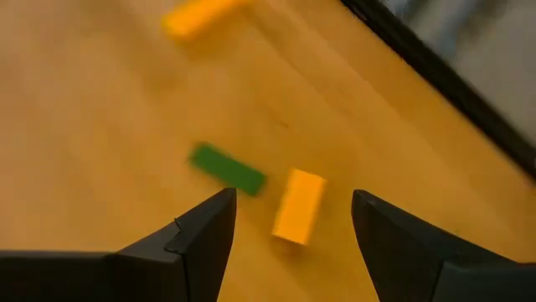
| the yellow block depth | 255 millimetres |
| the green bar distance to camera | 288 millimetres |
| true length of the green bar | 86 millimetres |
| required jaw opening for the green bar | 26 millimetres |
